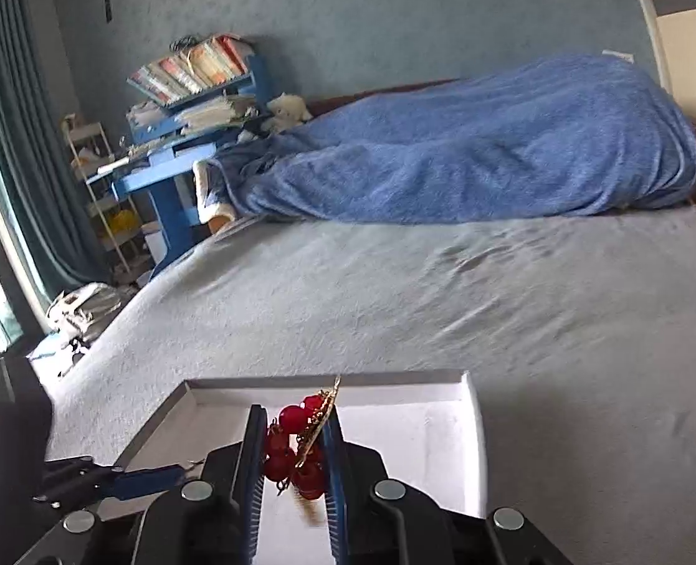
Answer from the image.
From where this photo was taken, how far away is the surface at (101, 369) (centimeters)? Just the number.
48
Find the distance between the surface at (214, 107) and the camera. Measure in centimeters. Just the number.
118
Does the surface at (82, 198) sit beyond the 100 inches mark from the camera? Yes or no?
No
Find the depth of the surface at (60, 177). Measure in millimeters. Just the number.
1604
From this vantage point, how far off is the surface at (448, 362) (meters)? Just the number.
0.39
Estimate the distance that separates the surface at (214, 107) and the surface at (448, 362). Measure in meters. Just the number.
1.19
